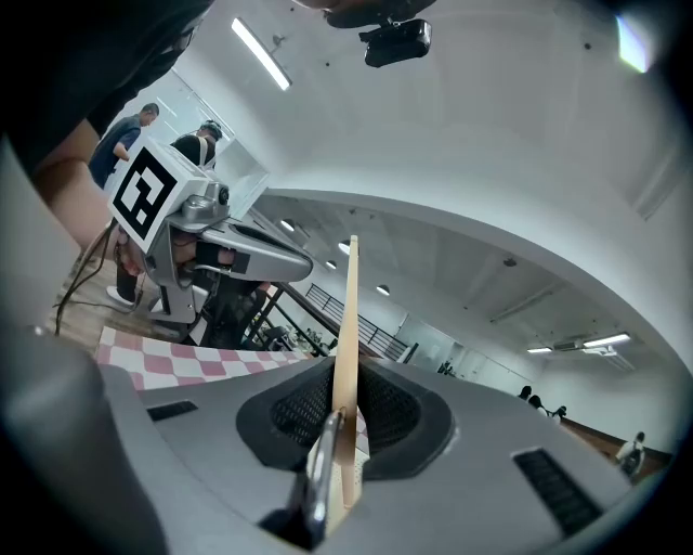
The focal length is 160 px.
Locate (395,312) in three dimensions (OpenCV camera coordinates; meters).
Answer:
(2.214, 1.575, 6.764)

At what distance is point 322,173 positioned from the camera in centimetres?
220.2

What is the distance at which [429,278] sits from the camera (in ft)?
17.279

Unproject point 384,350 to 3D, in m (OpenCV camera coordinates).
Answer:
(1.713, 3.128, 6.427)

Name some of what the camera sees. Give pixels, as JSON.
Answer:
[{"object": "hanger", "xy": [347, 326]}]

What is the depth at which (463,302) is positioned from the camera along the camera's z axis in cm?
498.3

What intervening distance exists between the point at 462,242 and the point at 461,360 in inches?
176.80

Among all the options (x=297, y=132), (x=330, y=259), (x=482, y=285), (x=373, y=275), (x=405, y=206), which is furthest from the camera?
(x=330, y=259)

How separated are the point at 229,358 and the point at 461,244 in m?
4.108

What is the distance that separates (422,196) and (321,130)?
278.7 centimetres

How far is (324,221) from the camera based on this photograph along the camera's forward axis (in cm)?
597.8

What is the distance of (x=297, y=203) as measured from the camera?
529.7 centimetres

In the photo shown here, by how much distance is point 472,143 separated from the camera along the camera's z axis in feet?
4.133

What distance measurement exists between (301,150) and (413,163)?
276.5 cm

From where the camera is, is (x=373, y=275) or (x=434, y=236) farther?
(x=373, y=275)

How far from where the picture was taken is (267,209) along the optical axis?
5823 mm

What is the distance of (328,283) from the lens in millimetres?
8380

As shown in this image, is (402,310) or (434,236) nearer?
(434,236)
